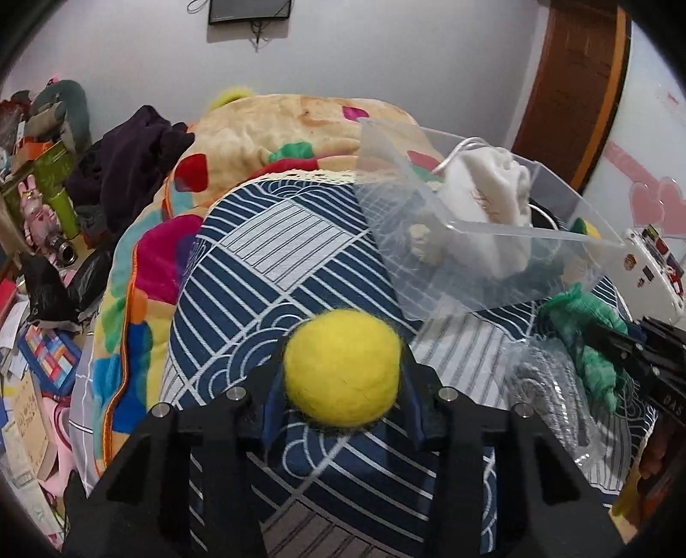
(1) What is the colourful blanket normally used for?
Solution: Keeping warm in bed
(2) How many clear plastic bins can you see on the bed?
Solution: Just one
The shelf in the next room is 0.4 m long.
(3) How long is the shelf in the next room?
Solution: The shelf in the next room is 0.4 m long.
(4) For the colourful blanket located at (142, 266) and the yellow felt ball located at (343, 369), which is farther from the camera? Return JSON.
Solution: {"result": "colourful blanket"}
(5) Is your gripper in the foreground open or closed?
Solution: It is partly open, with a yellow ball between its jaws.
